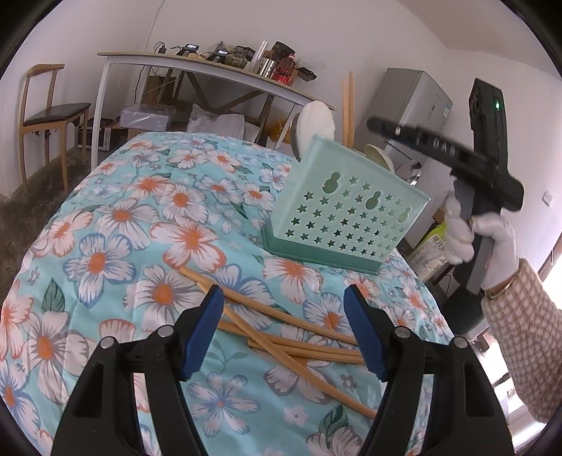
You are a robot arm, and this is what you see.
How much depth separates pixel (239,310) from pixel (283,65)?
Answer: 91.4 centimetres
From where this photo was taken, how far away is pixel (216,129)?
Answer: 126.1 centimetres
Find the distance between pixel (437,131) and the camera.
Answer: 161.9 centimetres
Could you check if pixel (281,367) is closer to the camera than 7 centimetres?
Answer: No
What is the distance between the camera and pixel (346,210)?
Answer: 23.6 centimetres
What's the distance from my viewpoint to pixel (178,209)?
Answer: 21.4 centimetres
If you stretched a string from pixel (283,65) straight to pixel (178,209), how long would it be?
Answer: 139.9 centimetres
